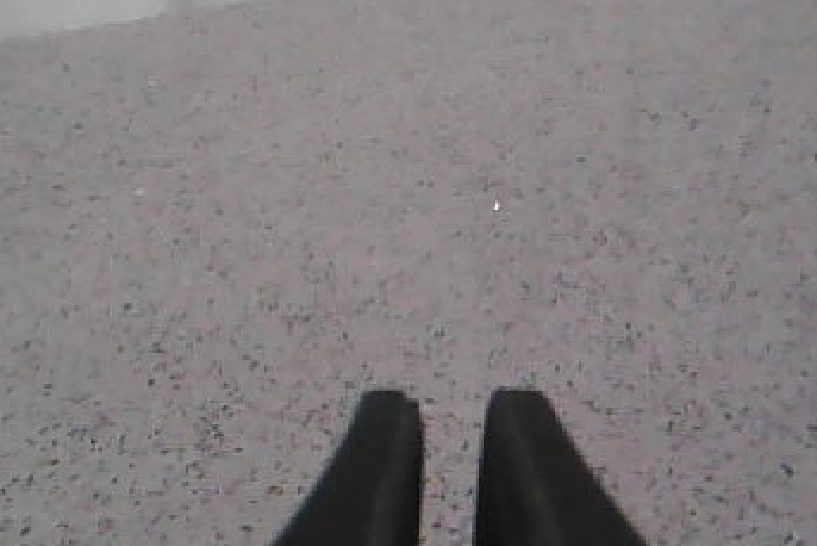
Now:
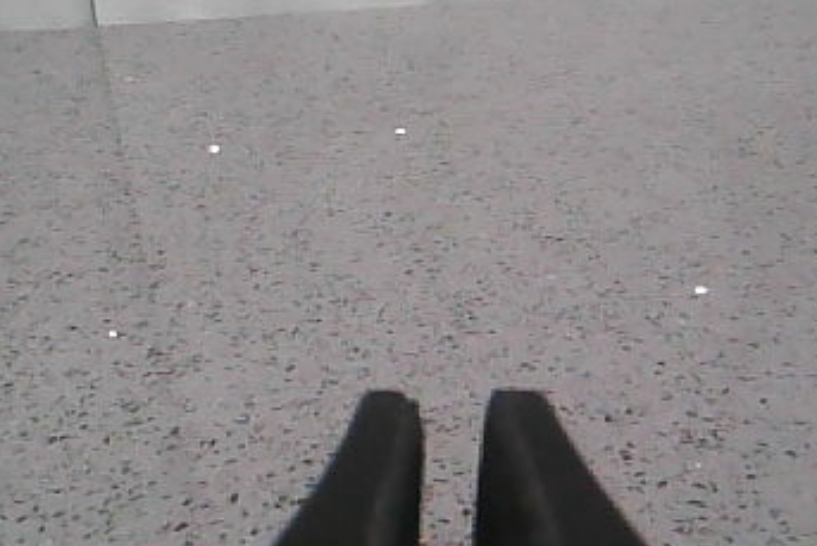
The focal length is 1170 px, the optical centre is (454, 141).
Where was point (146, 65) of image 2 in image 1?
out of view
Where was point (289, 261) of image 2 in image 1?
[21, 383]
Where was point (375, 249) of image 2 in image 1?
[114, 355]
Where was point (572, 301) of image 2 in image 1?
[321, 395]
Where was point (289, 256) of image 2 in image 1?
[21, 376]
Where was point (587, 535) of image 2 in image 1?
on the gripper
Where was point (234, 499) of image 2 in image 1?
out of view
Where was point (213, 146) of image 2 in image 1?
out of view
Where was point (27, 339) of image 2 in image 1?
out of view
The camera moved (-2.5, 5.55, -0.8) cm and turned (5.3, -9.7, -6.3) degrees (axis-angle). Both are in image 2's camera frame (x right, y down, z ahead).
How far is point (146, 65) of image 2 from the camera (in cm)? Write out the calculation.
In image 1: out of view, so can't triangulate
Depth ≈ 56.1 cm
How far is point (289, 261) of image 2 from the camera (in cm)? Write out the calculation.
In image 1: (21, 383)
Lens distortion: small
Corrected for the turn = (21, 383) rotated by (-5.3, 9.7, 6.3) degrees = (199, 446)
Disparity in y = 446 − 261 = 185 px
Pixels from centre = 446 − 141 = 305 px
Depth = (focal length × move down − pixels from centre × move ahead) / disparity = (1170 × 5.55 − 305 × (-0.8)) / 185 = (6493.5 − (-244)) / 185 = 6737.5 / 185 = 36.4 cm
